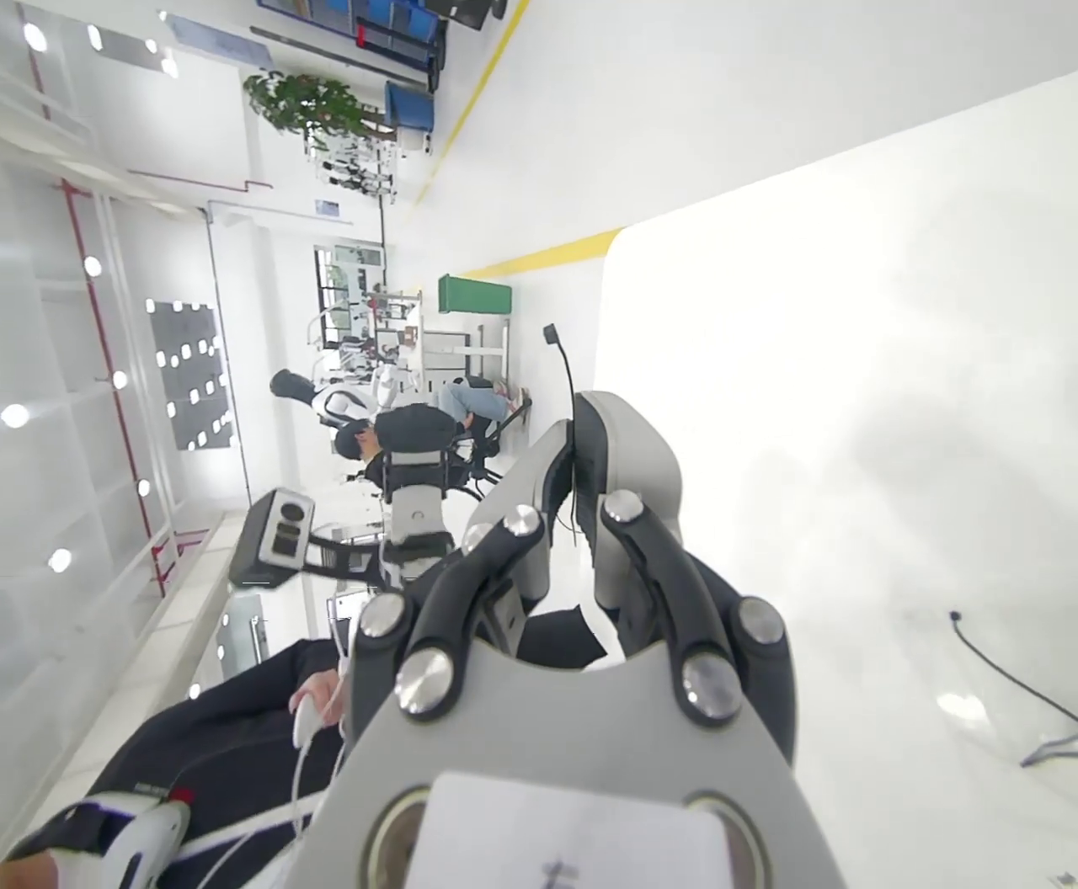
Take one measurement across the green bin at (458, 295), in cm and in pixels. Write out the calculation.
True span ≈ 46.3 cm
Opposite edges: (438, 293), (510, 295)
Span in pixels = √((510 - 438)² + (295 - 293)²) = 72 px
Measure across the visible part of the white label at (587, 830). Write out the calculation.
True span ≈ 3.5 cm
Opposite edges: (420, 830), (723, 830)
Span in pixels = 723 - 420 = 303 px
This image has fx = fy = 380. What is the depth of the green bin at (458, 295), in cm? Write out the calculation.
Distance = focal length · true span / span in pixels = 380 · 46.3 / 72 = 244.4 cm
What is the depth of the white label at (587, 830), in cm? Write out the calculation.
Distance = focal length · true span / span in pixels = 380 · 3.5 / 303 = 4.4 cm
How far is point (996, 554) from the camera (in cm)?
20.1
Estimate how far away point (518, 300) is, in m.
2.559
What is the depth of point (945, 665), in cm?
22.3
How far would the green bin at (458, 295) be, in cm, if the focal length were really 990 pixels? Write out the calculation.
Distance = focal length · true span / span in pixels = 990 · 46.3 / 72 = 636.6 cm
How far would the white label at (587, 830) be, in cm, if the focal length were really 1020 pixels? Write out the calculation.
Distance = focal length · true span / span in pixels = 1020 · 3.5 / 303 = 11.8 cm
